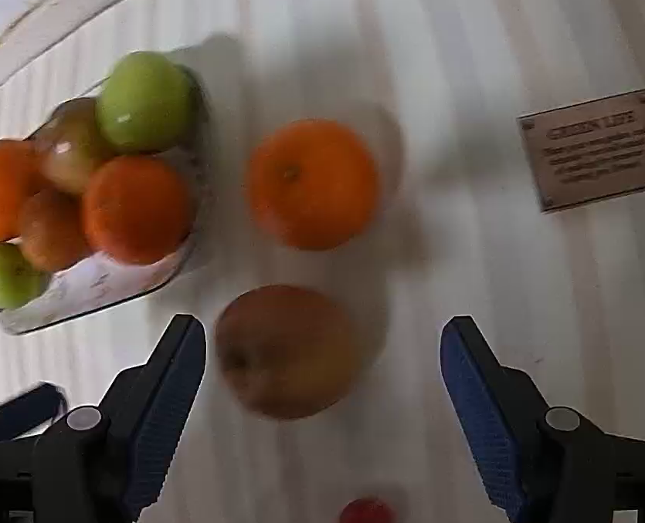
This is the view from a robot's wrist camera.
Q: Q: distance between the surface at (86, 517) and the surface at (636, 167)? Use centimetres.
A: ~24.0 cm
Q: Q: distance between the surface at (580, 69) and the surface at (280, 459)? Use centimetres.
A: ~26.1 cm
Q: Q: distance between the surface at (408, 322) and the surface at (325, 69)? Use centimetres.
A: ~14.8 cm
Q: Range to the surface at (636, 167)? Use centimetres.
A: Around 18.9 cm.
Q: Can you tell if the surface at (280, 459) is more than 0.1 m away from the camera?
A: Yes
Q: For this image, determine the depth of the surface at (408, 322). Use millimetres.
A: Maybe 231 mm.
